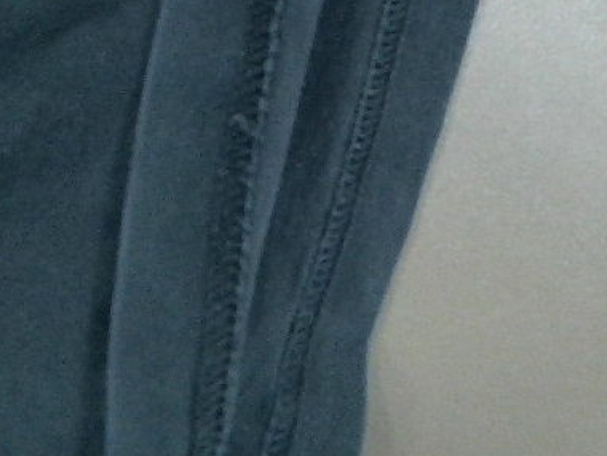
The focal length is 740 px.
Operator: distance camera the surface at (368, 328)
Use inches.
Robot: about 6.3 in
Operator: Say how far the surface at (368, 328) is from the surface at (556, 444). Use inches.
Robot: about 1.9 in
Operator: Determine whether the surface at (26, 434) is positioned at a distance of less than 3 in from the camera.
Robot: nope
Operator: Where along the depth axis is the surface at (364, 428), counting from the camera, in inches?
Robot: about 6.1 in
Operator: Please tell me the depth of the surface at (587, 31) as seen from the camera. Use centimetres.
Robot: about 15.9 cm
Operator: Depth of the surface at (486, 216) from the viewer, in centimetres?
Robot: about 16.0 cm
